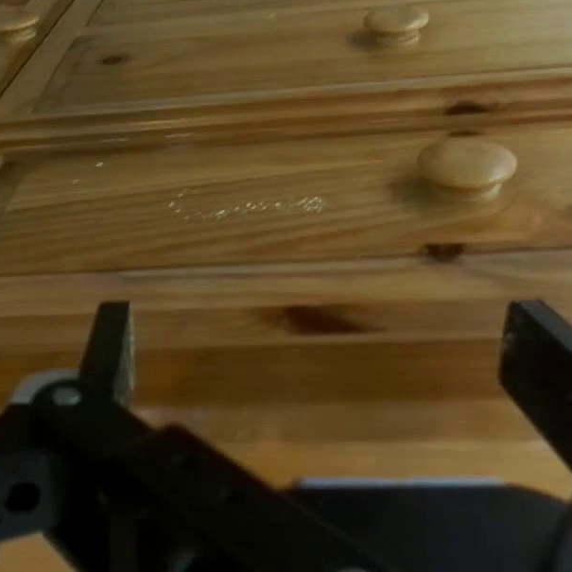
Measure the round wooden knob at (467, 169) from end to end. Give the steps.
Actual span ≈ 4.7 cm
Edges: (419, 169), (515, 169)
Apparent span = 515 - 419 = 96 px
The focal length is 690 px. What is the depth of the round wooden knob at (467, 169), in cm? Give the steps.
Depth = focal length · actual span / apparent span = 690 · 4.7 / 96 = 33.8 cm
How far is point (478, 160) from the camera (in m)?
0.36
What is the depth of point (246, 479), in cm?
8.8
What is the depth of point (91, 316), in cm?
30.8
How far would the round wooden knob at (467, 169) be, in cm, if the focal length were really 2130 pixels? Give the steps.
Depth = focal length · actual span / apparent span = 2130 · 4.7 / 96 = 104.3 cm
